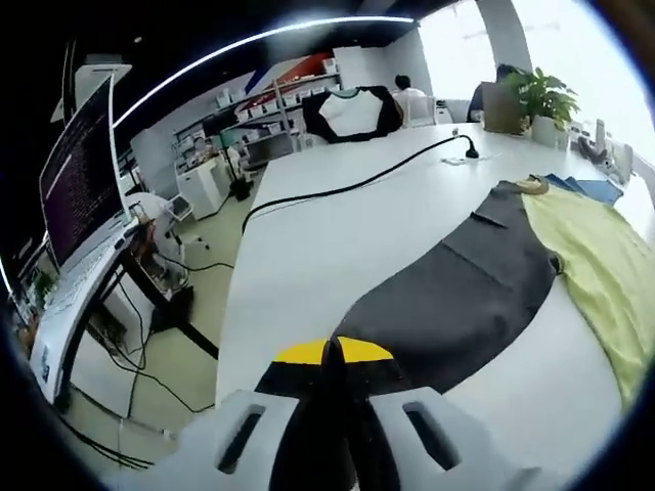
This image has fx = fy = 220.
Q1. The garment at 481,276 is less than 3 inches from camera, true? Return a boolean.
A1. False

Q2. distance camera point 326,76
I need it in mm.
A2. 3764 millimeters

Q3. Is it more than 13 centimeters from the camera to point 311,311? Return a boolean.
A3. True

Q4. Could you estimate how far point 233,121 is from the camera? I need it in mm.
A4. 2797 millimeters

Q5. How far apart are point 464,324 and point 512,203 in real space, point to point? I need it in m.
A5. 0.224 meters

